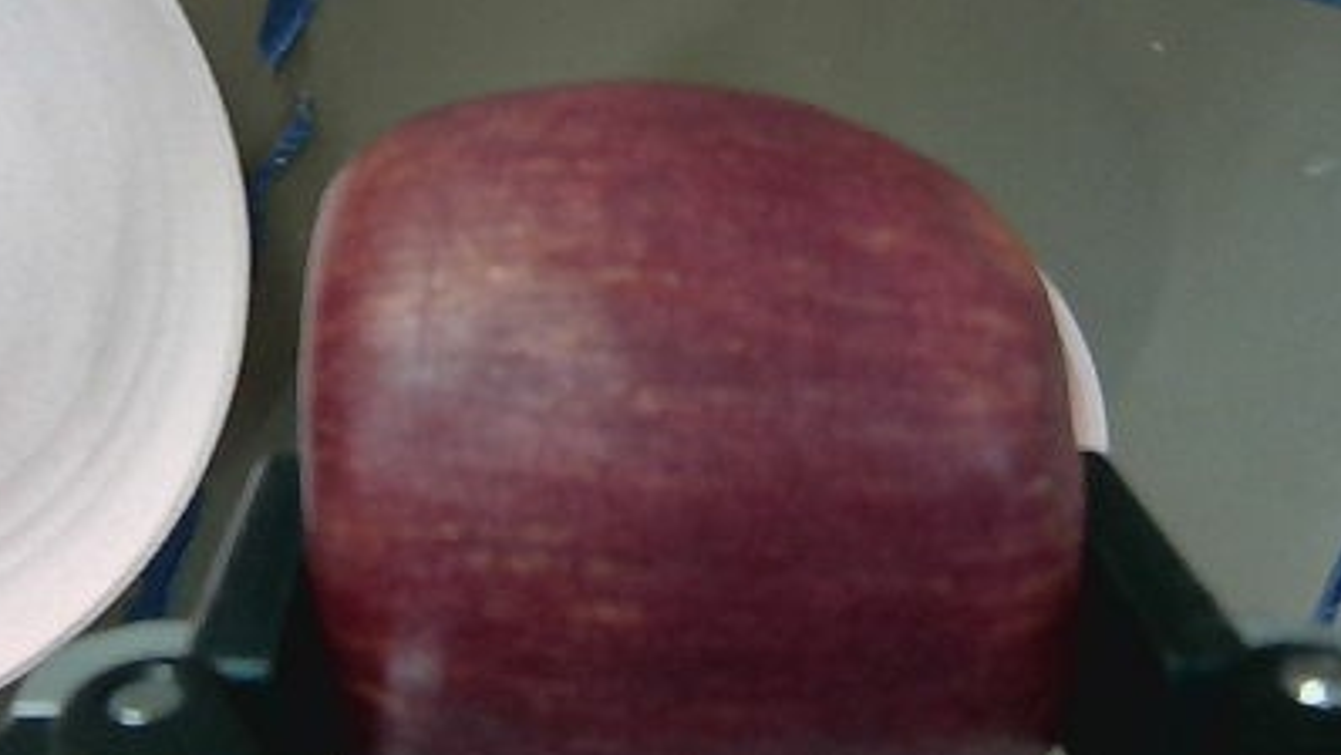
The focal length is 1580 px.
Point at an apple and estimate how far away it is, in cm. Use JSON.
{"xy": [692, 460], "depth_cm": 12.0}
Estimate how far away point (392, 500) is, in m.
0.123
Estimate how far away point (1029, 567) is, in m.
0.128
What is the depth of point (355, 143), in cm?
29.7
